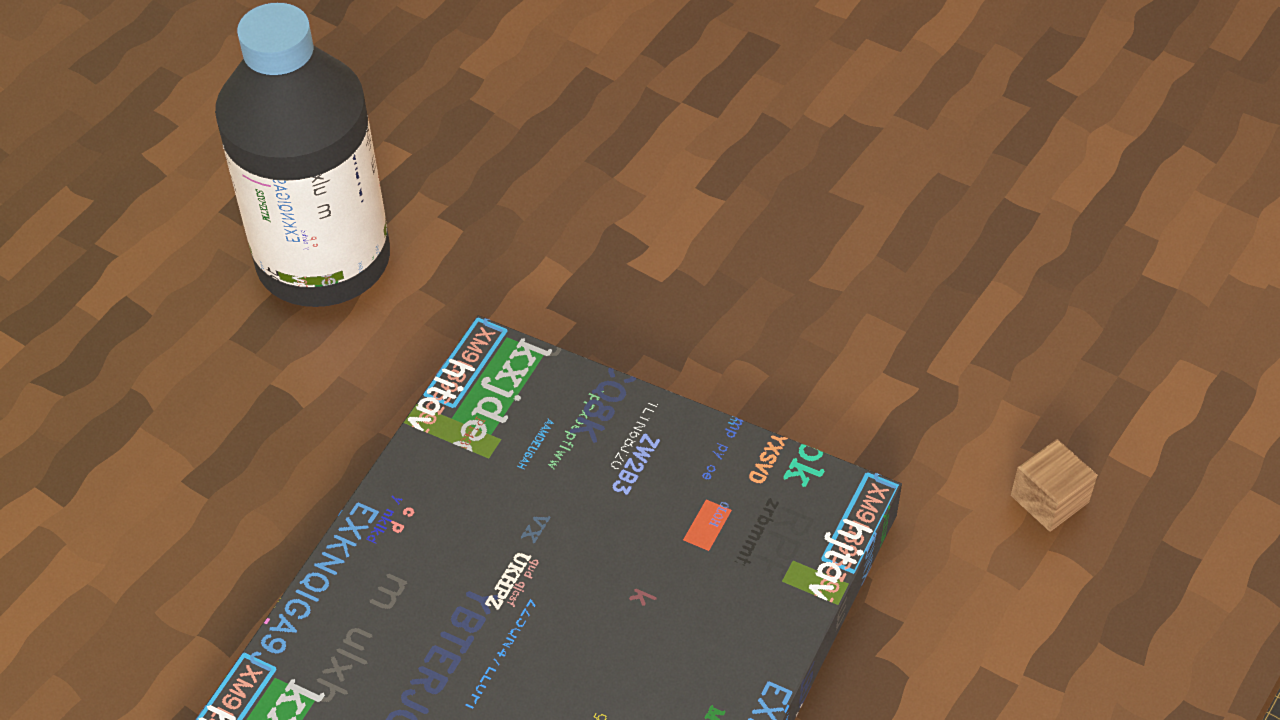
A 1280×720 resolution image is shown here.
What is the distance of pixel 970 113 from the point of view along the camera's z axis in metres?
1.01

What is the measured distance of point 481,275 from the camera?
94.6cm

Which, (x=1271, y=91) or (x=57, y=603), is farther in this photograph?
(x=1271, y=91)

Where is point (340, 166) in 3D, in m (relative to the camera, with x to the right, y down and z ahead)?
(-0.131, -0.085, 0.871)

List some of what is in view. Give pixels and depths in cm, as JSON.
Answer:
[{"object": "bottle", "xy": [302, 163], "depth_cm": 85.8}]

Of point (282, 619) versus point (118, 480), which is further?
point (118, 480)

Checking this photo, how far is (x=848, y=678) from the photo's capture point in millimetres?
815

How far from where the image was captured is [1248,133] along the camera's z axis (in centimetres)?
99.5

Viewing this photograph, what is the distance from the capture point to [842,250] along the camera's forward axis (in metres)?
0.95

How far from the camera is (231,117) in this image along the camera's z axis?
85.8 cm

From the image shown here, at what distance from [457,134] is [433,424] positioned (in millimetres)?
199

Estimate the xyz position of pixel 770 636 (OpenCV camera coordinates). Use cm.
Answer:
(5.2, 11.1, 79.7)

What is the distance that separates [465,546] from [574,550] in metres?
0.04

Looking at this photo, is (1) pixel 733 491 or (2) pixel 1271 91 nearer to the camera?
(1) pixel 733 491

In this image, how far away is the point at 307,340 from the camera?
0.92 meters

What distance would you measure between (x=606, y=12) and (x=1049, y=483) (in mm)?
369

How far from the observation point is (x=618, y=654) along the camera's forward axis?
2.602 ft

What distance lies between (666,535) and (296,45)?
0.26m
